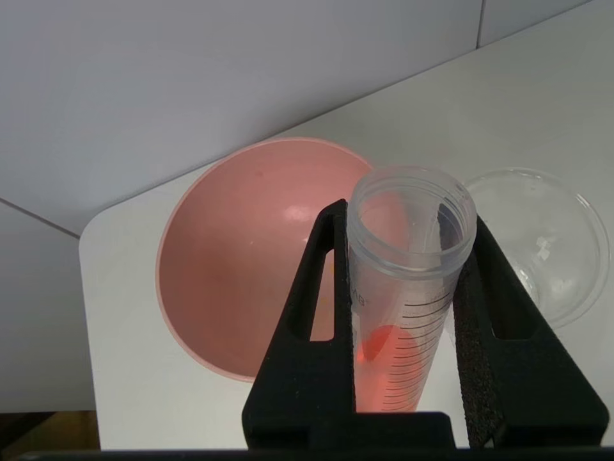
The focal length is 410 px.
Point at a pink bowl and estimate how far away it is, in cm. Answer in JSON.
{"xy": [240, 223], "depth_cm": 29.0}
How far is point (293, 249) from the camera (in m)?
0.301
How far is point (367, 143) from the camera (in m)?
0.346
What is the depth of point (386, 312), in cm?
10.7
